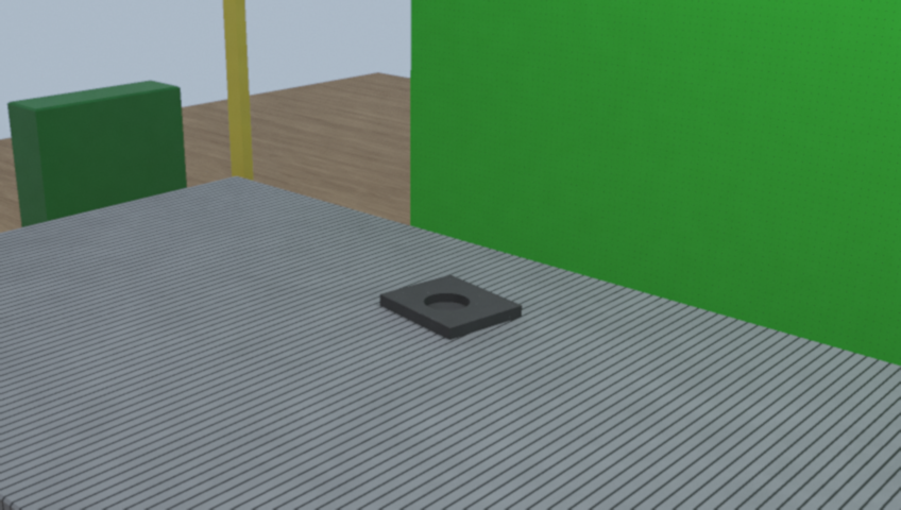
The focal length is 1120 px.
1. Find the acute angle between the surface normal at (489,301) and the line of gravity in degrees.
approximately 0°
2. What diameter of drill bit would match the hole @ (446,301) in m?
approximately 0.043 metres
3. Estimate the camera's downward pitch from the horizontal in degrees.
approximately 19°
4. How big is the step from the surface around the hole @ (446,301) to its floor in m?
approximately 0.009 metres
